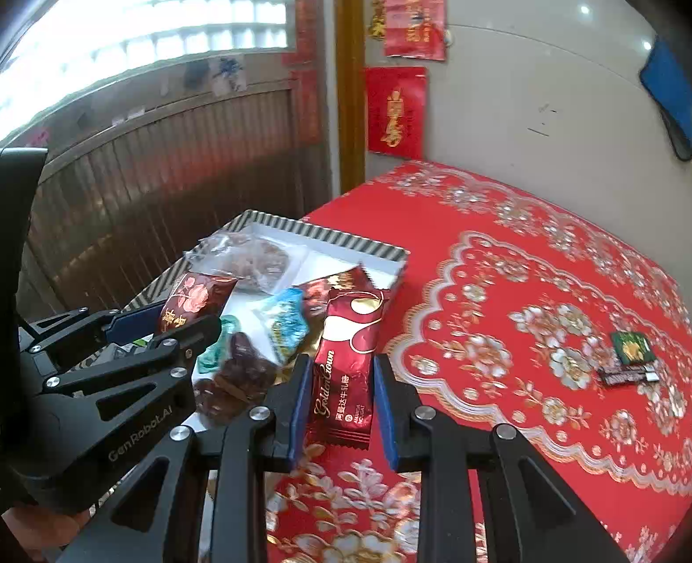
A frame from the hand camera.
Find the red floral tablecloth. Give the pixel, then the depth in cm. column 521, row 266, 31.2 centimeters
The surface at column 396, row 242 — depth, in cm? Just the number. 34.9
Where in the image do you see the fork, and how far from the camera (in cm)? no fork in view
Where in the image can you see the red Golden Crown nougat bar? column 349, row 359
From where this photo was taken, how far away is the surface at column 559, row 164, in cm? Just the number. 43.7
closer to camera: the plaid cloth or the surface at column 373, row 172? no plaid cloth in view
